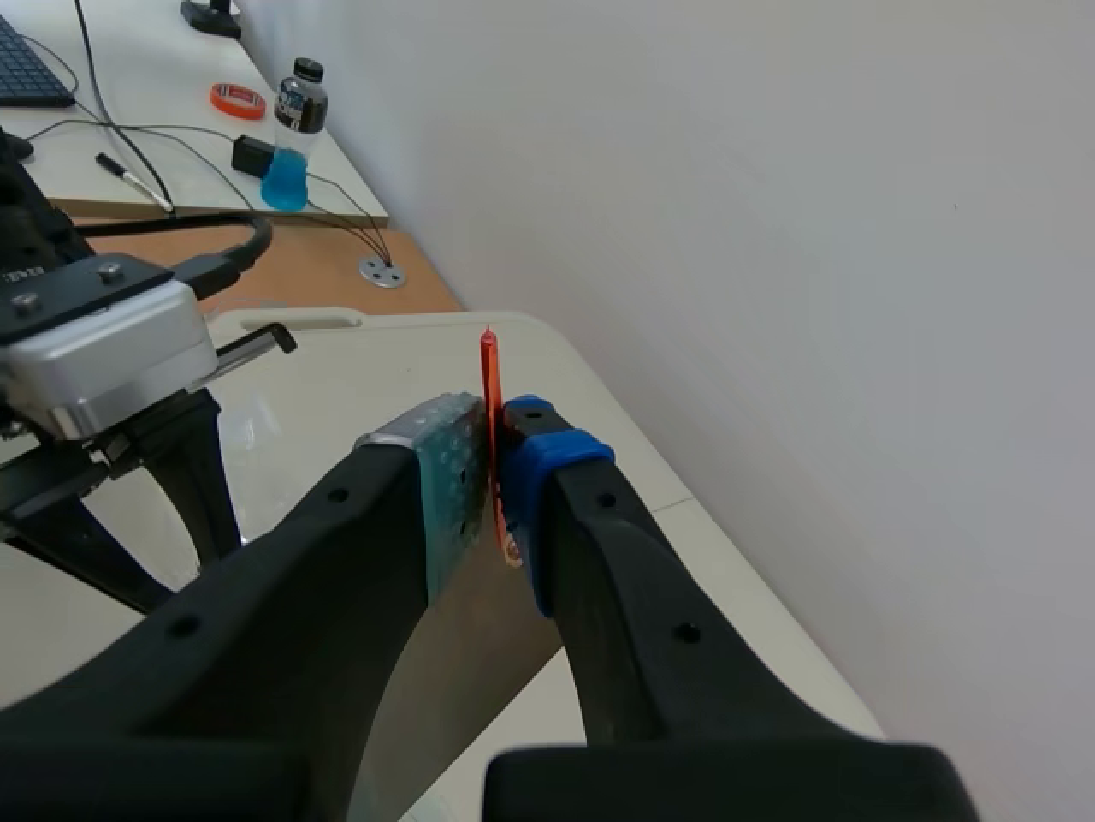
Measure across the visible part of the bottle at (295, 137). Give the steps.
Real size ≈ 22.7 cm
Edges: (281, 210), (311, 60)
Size in pixels = √((311 − 281)² + (210 − 60)²) = 153 px
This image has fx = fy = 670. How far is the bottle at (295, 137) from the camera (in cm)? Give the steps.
Depth = focal length × real size ÷ size in pixels = 670 × 22.7 ÷ 153 = 99.4 cm
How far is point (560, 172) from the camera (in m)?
0.885
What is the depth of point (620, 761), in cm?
4.3
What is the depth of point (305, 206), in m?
1.072
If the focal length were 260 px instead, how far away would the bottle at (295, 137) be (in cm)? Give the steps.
Depth = focal length × real size ÷ size in pixels = 260 × 22.7 ÷ 153 = 38.6 cm
